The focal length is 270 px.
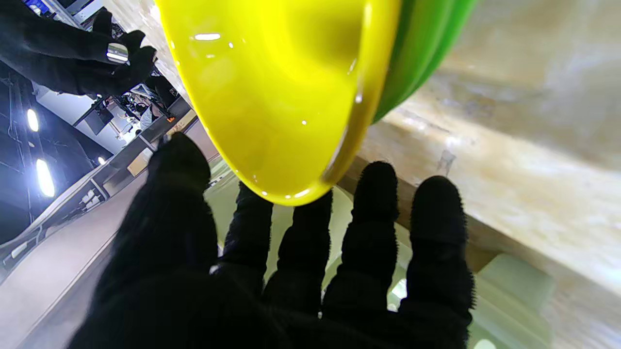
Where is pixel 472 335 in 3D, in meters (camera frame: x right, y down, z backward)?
(0.127, 0.111, -0.188)

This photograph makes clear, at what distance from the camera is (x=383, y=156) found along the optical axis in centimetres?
24.8

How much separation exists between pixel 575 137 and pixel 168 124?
1.135 metres

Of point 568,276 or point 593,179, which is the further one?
point 568,276

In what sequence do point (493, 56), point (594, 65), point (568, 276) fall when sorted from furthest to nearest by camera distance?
point (568, 276) > point (493, 56) > point (594, 65)

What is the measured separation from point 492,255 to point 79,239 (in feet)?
3.697

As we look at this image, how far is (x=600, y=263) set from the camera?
0.154m

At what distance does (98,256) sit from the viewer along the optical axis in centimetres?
85.1

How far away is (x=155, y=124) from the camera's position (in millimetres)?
1041

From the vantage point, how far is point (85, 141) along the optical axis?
300.7cm

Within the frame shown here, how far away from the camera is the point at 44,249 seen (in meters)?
0.904

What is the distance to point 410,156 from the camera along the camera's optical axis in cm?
21.6

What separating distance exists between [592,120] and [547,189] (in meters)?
0.054

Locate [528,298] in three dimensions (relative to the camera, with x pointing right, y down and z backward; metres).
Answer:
(0.175, 0.089, -0.196)

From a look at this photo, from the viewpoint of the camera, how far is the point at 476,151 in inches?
6.33

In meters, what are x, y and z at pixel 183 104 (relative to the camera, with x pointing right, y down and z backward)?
(-0.452, -0.306, -1.071)

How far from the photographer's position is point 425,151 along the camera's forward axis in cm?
19.8

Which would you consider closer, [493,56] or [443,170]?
[493,56]

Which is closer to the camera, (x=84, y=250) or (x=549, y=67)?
(x=549, y=67)

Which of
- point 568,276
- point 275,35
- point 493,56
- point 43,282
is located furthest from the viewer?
point 43,282

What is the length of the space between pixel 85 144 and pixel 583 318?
152.24 inches

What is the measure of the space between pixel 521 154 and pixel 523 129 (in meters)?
0.017

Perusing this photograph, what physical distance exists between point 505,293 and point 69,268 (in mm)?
1130
